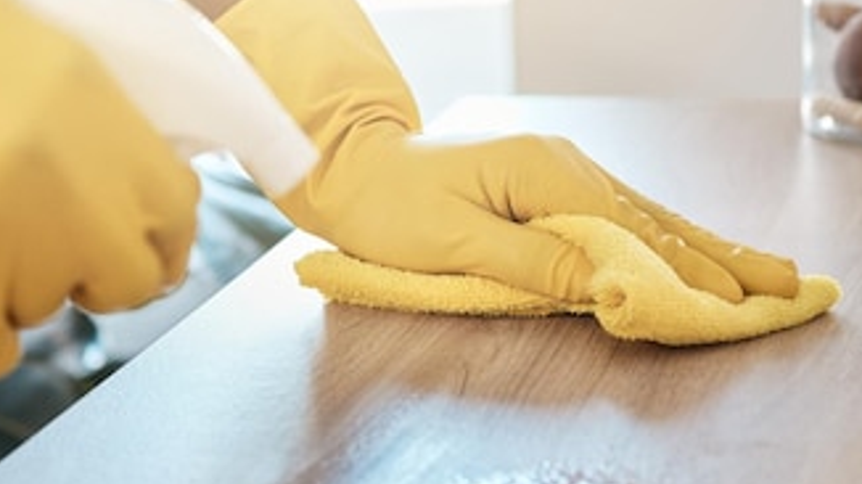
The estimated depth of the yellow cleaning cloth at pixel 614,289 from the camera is 107.3 centimeters.
